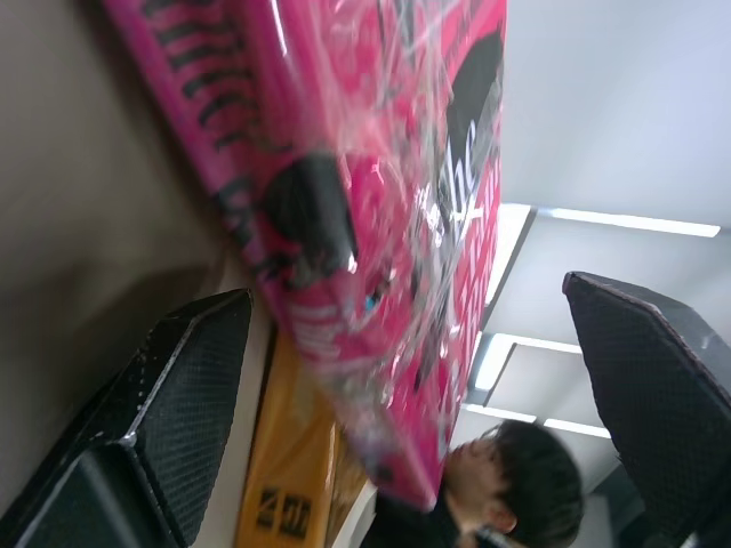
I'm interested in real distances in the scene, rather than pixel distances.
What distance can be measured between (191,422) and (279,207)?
1.43 inches

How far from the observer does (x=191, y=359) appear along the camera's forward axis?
0.070 m

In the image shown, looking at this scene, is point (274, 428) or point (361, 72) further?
point (274, 428)

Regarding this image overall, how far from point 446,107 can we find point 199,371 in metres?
0.081

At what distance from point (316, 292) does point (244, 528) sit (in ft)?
0.311

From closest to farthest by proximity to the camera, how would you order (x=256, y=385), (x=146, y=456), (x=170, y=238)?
(x=146, y=456) → (x=170, y=238) → (x=256, y=385)

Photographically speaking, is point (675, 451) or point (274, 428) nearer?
point (675, 451)

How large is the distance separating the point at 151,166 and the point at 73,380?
3.7 centimetres

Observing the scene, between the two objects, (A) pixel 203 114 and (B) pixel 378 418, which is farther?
(B) pixel 378 418

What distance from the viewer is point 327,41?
62 millimetres

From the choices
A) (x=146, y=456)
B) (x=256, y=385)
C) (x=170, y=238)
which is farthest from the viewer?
(x=256, y=385)

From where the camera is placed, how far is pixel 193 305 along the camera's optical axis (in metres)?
0.079

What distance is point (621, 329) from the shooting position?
3.16 inches

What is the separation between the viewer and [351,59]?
0.220 ft

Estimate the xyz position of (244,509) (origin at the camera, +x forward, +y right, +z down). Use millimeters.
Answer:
(131, -36, 68)

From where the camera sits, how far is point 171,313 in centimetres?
7.6

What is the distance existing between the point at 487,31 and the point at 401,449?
0.407 ft

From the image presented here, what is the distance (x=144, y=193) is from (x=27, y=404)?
36 millimetres

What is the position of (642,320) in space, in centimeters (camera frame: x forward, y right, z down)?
(7.3, 4.5, 0.7)

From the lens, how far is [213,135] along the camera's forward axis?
0.214 ft

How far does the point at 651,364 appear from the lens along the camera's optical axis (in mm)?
71

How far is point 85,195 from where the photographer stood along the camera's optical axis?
0.219ft

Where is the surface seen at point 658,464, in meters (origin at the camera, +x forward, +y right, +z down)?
(0.071, 0.046, 0.030)
